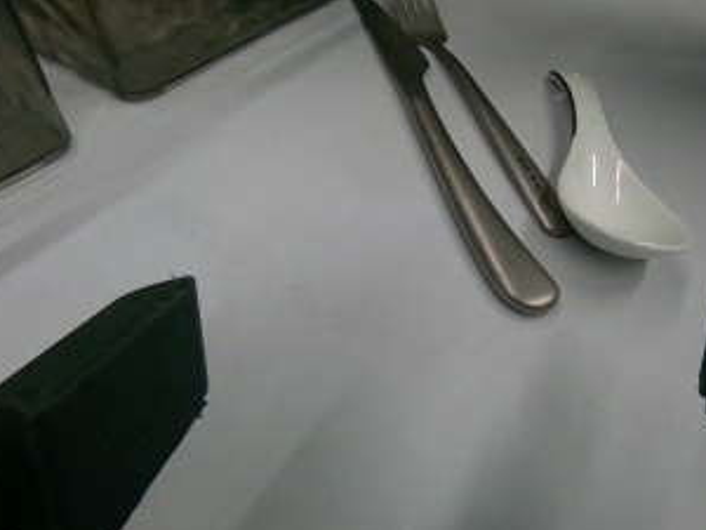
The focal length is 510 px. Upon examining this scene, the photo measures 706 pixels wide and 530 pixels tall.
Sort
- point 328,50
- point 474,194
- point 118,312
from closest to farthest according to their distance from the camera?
point 118,312 → point 474,194 → point 328,50

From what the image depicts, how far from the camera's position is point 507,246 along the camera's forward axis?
16.3cm

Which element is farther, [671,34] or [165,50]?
[671,34]

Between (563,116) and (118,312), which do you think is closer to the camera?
(118,312)

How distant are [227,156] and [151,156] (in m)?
0.03

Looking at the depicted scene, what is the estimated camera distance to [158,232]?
0.552 ft

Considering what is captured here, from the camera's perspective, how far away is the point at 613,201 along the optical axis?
0.17m

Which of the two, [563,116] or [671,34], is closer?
[563,116]

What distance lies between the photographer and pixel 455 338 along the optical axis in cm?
14.7

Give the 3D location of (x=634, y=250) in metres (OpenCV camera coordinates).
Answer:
(0.085, -0.004, 0.147)

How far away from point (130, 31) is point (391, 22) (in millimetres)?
127

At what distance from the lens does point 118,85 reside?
8.09 inches

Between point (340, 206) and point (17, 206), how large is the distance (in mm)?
102

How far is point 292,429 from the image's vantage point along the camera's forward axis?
129mm

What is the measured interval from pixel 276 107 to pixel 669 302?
165 millimetres

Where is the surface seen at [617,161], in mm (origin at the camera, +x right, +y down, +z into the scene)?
(102, -40, 186)

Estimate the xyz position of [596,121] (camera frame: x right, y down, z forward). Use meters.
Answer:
(0.098, -0.058, 0.196)

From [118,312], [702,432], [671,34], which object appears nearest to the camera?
[118,312]

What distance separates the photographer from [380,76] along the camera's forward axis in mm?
233

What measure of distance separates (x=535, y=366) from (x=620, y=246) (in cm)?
4.6

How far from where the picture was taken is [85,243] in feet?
0.54

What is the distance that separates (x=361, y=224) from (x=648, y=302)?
0.10 m

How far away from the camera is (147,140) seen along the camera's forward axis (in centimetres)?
19.7
